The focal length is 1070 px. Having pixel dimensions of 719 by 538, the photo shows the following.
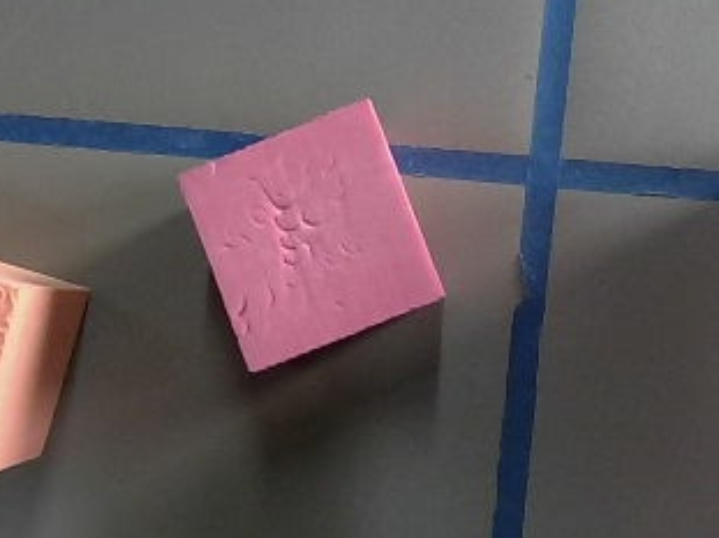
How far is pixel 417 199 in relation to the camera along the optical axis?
1.174 feet

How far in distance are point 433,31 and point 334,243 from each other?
0.098 m

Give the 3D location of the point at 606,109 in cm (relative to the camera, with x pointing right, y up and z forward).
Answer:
(8.1, 5.2, 35.4)

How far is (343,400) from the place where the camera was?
1.176 feet

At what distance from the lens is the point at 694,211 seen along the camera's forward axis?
0.351m

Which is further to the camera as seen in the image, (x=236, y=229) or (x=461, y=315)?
(x=461, y=315)

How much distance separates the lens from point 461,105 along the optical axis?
0.358 meters

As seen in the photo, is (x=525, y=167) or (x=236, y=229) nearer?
(x=236, y=229)

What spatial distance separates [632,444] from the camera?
0.351m

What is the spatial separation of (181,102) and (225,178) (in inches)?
2.84

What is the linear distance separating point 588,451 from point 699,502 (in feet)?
0.126

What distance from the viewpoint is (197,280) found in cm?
36.3

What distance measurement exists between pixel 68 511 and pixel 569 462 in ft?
0.559

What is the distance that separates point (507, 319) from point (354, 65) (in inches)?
3.91

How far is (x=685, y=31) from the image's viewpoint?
35.3 cm

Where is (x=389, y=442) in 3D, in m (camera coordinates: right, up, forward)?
(0.010, -0.058, 0.357)

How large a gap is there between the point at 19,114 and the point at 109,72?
0.115ft

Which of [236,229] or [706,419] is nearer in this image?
[236,229]

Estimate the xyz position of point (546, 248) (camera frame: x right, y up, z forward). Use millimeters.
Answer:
(62, 7, 355)

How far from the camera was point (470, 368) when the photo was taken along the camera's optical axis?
0.355 meters

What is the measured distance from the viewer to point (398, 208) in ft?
0.986
